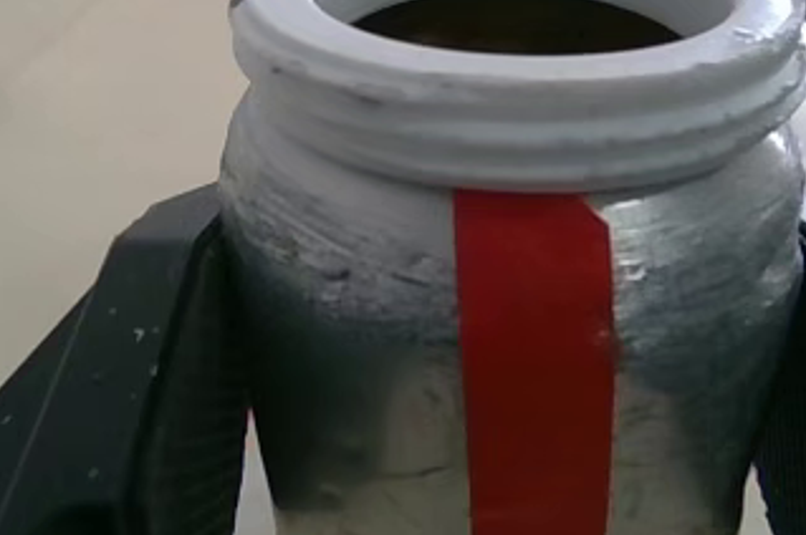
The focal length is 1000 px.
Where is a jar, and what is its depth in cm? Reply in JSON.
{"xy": [514, 175], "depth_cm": 6.4}
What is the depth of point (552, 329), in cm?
6.5
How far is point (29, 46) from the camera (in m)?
0.53
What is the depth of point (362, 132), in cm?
6.5
